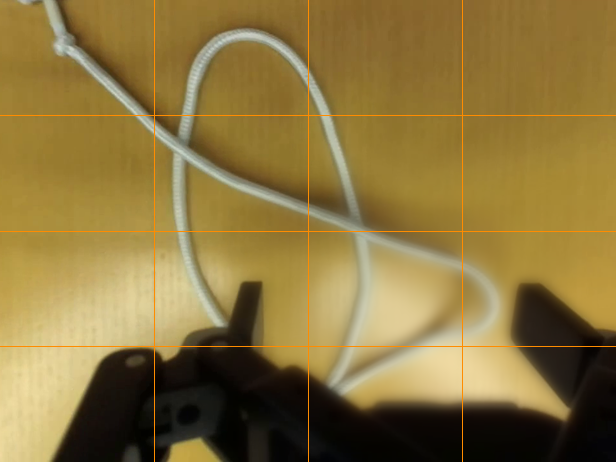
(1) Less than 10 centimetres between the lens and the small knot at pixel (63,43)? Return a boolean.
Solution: false
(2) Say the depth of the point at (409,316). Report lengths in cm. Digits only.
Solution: 26.9
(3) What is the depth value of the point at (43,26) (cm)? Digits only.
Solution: 23.5
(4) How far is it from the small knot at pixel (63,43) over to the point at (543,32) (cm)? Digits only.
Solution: 25.4
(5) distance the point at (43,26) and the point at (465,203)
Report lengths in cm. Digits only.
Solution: 24.0
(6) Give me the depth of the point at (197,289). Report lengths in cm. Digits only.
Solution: 25.1
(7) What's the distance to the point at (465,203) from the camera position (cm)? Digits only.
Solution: 26.7
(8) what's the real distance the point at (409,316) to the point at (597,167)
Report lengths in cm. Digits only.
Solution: 13.8
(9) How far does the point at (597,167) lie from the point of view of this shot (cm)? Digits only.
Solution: 27.3
